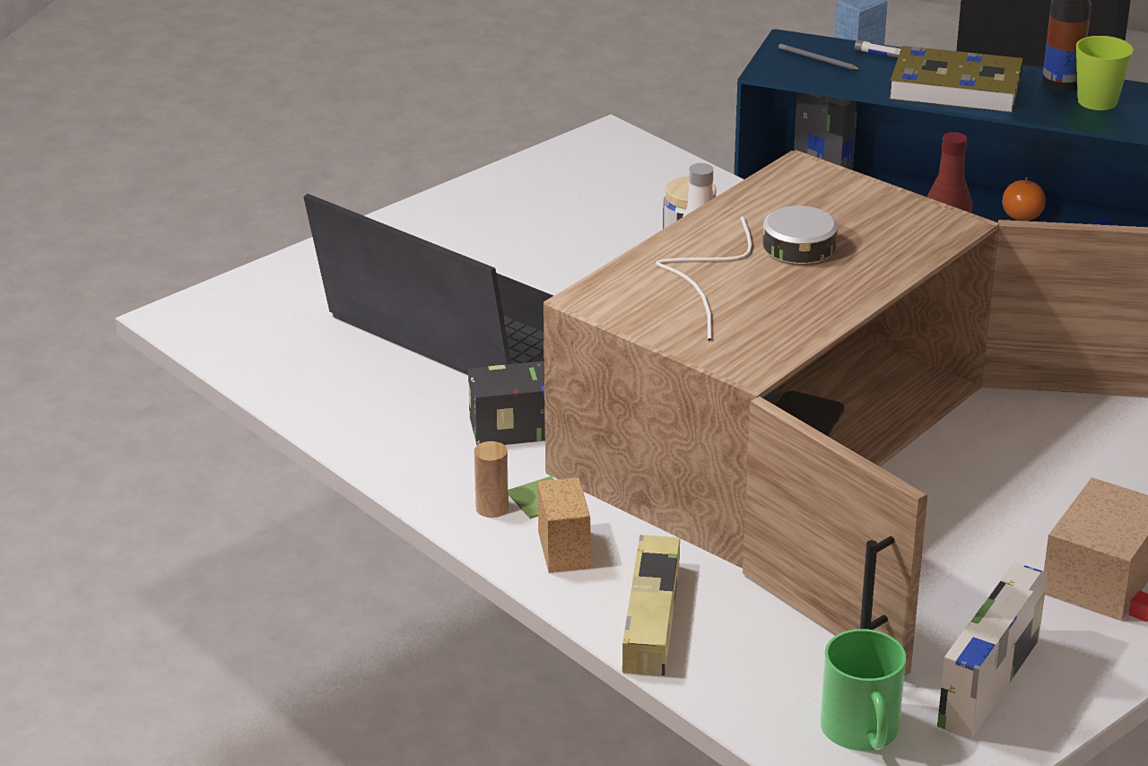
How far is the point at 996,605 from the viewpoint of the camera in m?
2.442

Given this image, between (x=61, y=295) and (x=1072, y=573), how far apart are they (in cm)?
279.1

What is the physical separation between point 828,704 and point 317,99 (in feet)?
11.347

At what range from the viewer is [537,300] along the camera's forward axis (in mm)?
3107

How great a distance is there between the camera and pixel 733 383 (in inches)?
99.86

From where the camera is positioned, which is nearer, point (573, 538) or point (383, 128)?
point (573, 538)

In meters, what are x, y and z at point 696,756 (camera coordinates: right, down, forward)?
(0.188, 0.574, 3.680)

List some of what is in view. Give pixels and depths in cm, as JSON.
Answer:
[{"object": "laptop", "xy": [423, 292], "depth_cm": 292.9}]

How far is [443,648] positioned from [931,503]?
1.343m

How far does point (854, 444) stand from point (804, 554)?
13.07 inches

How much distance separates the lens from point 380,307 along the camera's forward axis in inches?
118.44

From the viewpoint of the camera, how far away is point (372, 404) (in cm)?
292.4

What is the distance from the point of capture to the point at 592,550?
8.774 feet

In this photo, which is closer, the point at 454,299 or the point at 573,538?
the point at 573,538

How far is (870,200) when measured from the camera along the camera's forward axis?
2.876m

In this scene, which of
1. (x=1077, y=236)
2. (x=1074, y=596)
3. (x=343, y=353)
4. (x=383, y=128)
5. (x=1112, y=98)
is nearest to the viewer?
(x=1074, y=596)

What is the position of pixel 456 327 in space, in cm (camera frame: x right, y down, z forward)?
(-14.3, -6.7, 292.9)

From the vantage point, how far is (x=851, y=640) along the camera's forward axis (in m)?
2.415
